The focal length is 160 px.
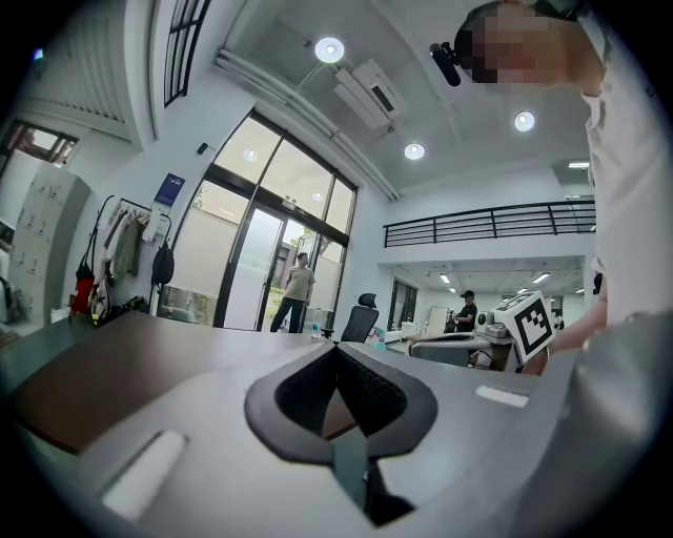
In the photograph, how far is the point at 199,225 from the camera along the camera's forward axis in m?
1.983

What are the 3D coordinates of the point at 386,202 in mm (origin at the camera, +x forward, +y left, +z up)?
(5281, -1750, 2271)

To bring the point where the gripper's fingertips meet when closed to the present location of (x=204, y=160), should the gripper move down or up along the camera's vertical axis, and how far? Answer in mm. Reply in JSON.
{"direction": "up", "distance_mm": 1667}

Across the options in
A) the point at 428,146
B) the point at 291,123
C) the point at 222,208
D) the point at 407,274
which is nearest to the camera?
the point at 222,208

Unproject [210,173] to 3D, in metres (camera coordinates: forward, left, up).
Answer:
(1.973, 2.046, 1.506)

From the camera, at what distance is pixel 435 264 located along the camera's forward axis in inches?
159.07

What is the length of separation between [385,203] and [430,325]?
5.673 meters

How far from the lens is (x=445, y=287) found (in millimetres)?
6061

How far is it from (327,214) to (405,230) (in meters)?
2.469

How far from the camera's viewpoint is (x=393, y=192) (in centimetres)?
489.0

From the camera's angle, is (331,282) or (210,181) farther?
(331,282)

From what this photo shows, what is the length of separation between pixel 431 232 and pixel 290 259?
12.352ft

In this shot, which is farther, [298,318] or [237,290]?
[298,318]

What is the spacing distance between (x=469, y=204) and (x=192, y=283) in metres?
6.189

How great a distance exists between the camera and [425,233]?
4120 mm

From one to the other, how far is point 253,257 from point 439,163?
555.5cm

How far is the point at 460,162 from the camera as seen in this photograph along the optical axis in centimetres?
349.3

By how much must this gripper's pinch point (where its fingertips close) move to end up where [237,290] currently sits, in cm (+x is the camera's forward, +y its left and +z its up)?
(230.1, 168.2, -35.4)

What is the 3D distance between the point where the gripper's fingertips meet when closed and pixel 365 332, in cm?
176.1

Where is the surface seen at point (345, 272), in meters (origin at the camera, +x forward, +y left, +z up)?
(4.050, -0.218, -0.162)

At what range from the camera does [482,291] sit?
215.01 inches

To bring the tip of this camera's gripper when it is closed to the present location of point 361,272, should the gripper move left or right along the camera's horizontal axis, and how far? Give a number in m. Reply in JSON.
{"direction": "right", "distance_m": 0.642}

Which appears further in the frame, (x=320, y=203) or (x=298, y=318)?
(x=320, y=203)

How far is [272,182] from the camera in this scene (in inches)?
110.64

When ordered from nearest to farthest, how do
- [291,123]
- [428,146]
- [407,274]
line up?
[291,123] → [428,146] → [407,274]

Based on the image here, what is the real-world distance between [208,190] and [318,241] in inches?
91.62

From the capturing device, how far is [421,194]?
451.2cm
